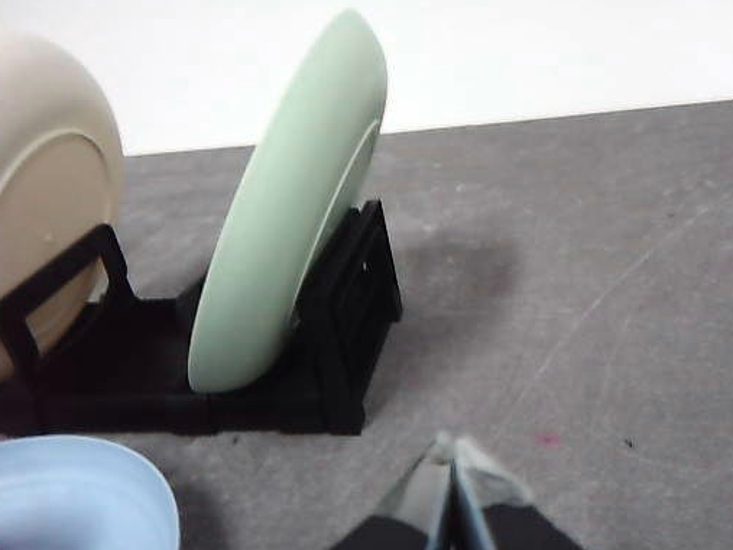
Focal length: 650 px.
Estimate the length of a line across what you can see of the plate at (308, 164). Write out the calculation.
Actual span ~ 17.7 cm
Opposite edges: (198, 392), (373, 34)
Span in the image = sqrt((373 - 198)**2 + (392 - 34)**2) = 398 px
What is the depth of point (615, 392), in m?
0.329
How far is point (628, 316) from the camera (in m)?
0.384
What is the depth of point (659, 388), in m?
0.326
